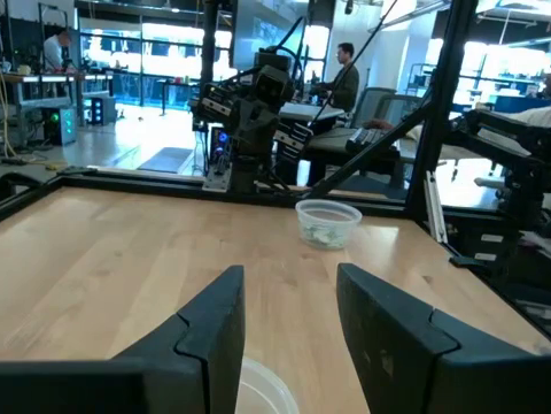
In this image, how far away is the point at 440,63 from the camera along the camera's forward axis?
71.8cm

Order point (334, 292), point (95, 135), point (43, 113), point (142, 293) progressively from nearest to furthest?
point (142, 293) < point (334, 292) < point (43, 113) < point (95, 135)

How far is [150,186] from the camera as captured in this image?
0.751 metres

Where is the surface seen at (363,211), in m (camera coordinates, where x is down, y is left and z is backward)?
(0.009, -0.184, -0.797)

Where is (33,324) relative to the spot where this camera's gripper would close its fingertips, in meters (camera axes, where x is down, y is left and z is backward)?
(0.093, 0.237, -0.232)

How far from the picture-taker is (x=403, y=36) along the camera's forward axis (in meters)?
4.688

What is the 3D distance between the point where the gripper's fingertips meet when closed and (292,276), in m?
0.398

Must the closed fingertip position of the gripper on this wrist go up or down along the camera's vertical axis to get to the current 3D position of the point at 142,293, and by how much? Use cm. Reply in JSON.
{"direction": "down", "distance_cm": 7.9}

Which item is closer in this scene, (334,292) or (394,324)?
(394,324)

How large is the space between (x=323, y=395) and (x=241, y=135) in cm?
38.4

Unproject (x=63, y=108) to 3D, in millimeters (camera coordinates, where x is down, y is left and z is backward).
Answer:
(-1206, 2600, -4405)

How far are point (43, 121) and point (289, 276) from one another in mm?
4846

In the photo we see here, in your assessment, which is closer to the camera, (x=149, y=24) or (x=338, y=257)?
(x=338, y=257)

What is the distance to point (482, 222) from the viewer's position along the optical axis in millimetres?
805

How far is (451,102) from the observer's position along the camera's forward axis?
0.733 meters

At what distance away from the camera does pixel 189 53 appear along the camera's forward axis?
4.640 meters

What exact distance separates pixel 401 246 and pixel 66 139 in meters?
4.796

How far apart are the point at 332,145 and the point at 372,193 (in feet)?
1.098

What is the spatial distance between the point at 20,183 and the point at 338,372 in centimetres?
63.7

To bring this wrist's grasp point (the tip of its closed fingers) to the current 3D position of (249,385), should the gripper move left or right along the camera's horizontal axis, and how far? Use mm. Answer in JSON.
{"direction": "left", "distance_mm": 22}

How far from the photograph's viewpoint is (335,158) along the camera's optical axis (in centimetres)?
118.6

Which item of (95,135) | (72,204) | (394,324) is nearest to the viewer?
(394,324)

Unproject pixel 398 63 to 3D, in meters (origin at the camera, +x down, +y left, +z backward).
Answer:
(-1.793, -1.543, -4.753)

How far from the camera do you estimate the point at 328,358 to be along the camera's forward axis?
358 mm

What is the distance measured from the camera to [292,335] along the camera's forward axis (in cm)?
38.3

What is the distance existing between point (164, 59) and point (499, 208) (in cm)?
467.5

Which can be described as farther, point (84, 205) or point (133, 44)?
point (133, 44)
